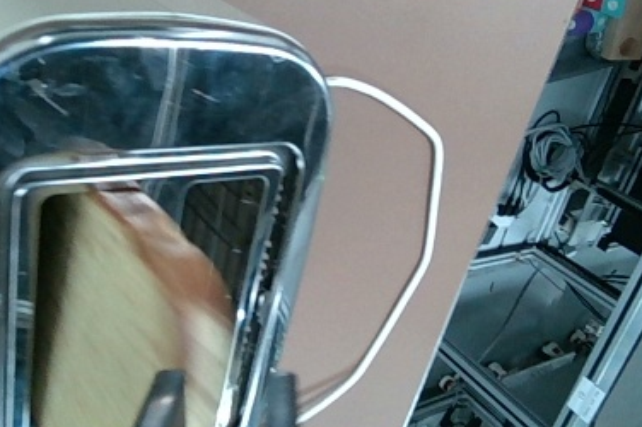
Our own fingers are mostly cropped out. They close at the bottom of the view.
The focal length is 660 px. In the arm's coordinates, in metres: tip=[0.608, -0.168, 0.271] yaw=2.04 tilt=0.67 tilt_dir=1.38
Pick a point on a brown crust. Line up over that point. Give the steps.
Brown crust: at (171, 245)
Going straight down, the gripper lands at: (177, 339)
Gap right in the image ≈ 0.013 m
Gap up in the image ≈ 0.010 m
Image right, in the arm's axes = (cos(yaw), sin(yaw)) = (cos(2.04), sin(2.04)) = (-0.452, 0.892)
Image up, in the arm's axes = (-sin(yaw), cos(yaw)) = (-0.892, -0.452)
Move = gap right × image right + gap up × image up = 0.013 × (-0.452, 0.892) + 0.010 × (-0.892, -0.452) = (-0.015, 0.007) m
New position = tip + move = (0.608, -0.168) + (-0.015, 0.007) = (0.593, -0.161) m
Length of the move = √((-0.015)² + 0.007²) = 0.017 m
Lined up before the move (within 0.02 m)? 0.017 < 0.02, so yes
